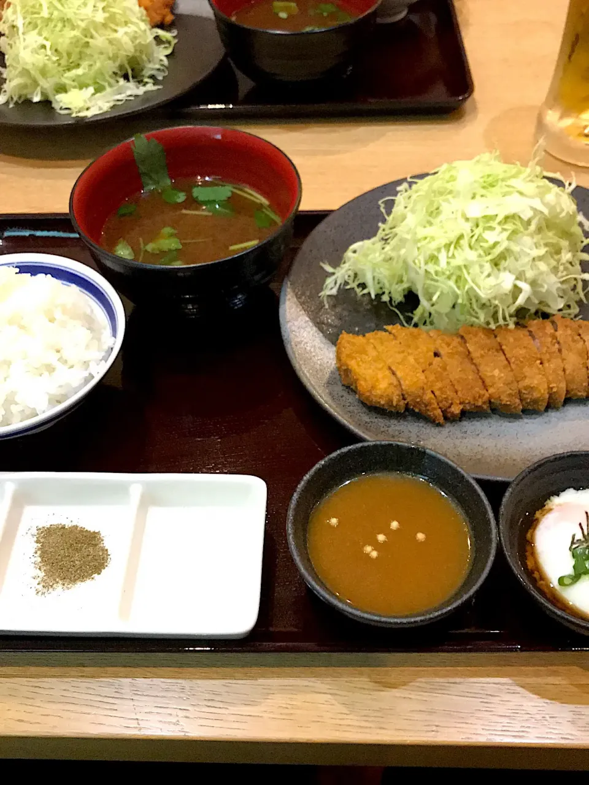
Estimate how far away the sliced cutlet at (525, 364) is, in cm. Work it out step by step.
Edge pixels: (510, 328), (542, 411)
True span ~ 5.0 cm
Span in the image = sqrt((542 - 510)**2 + (411 - 328)**2) = 89 px
Focal length ~ 690 px
Depth = focal length * true span / span in the image = 690 * 5.0 / 89 = 38.8 cm
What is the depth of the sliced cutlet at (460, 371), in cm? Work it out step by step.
Edge pixels: (445, 333), (479, 412)
True span ~ 4.7 cm
Span in the image = sqrt((479 - 445)**2 + (412 - 333)**2) = 86 px
Depth = focal length * true span / span in the image = 690 * 4.7 / 86 = 37.7 cm
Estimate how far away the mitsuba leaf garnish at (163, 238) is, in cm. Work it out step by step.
Edge pixels: (145, 246), (182, 246)
True span ~ 2.3 cm
Span in the image = 182 - 145 = 37 px
Depth = focal length * true span / span in the image = 690 * 2.3 / 37 = 42.9 cm
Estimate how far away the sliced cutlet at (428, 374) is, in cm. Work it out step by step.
Edge pixels: (399, 326), (441, 424)
True span ~ 6.0 cm
Span in the image = sqrt((441 - 399)**2 + (424 - 326)**2) = 107 px
Depth = focal length * true span / span in the image = 690 * 6.0 / 107 = 38.7 cm
